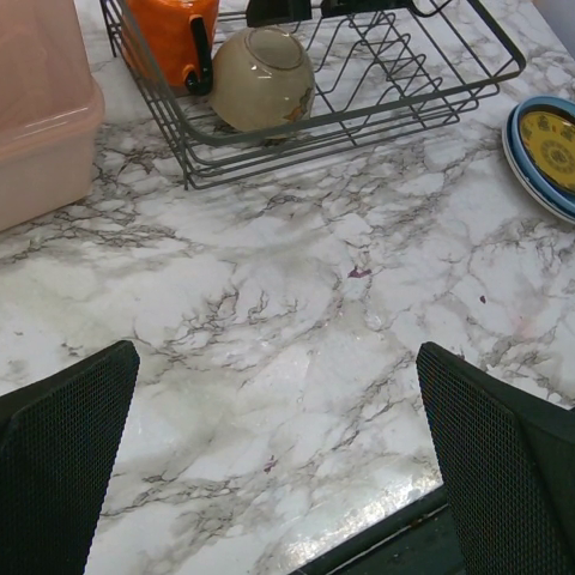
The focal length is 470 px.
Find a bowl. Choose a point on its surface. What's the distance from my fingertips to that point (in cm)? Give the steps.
Where the fingertips would meet: at (276, 352), depth ~ 14.9 cm
Bowl: at (262, 90), depth ~ 42.9 cm
Forward = object depth - fingertip depth = 42.9 - 14.9 = 28.0 cm
Right of the fingertips ~ -2.5 cm
Down from the fingertips ~ -20.5 cm
Straight-line distance = sqrt(forward**2 + right**2 + down**2) = sqrt(28.0**2 + (-2.5)**2 + (-20.5)**2) = 34.8 cm
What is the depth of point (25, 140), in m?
0.29
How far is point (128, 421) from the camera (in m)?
0.35
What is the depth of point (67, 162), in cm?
34.4
